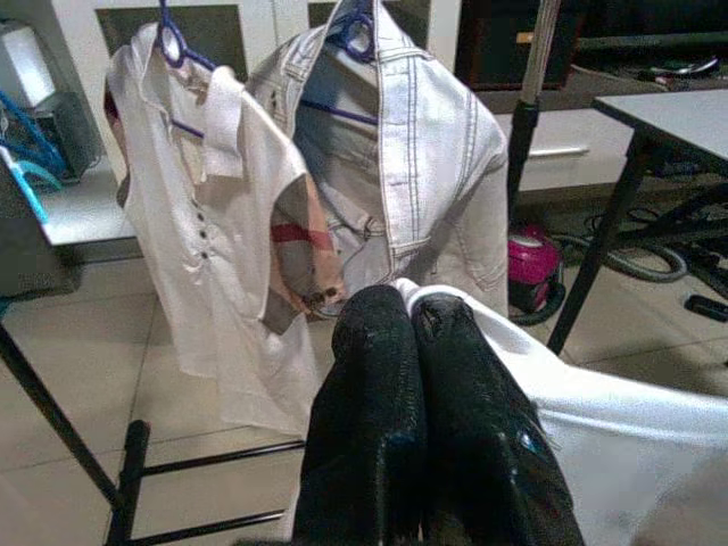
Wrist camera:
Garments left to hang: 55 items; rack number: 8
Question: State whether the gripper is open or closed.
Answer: The gripper looks closed, with its two black fingers close together.

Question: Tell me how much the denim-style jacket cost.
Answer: I can't tell what the jacket cost from a photo.

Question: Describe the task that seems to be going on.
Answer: The gripper seems to be handling clothes at a rack, perhaps to hang them up.

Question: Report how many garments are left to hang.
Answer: 55 items

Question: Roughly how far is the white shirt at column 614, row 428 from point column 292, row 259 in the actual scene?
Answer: Looks like 39.3 centimetres.

